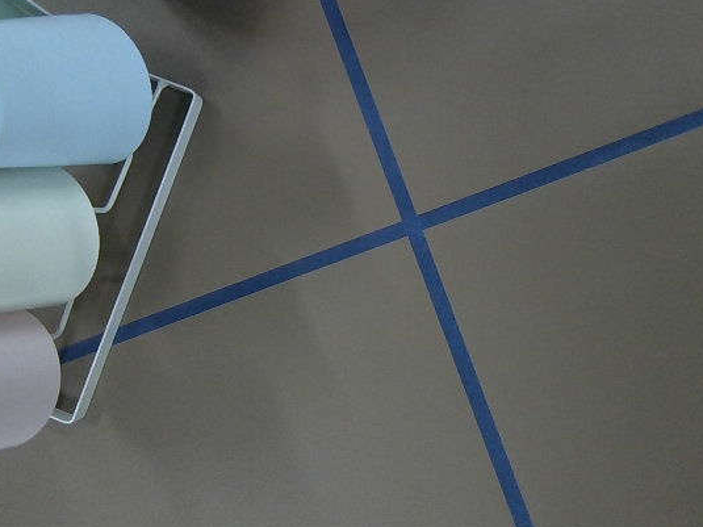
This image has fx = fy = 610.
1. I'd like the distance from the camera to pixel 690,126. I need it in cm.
36.8
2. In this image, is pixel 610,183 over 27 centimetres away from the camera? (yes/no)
yes
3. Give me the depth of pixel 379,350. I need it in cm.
38.6
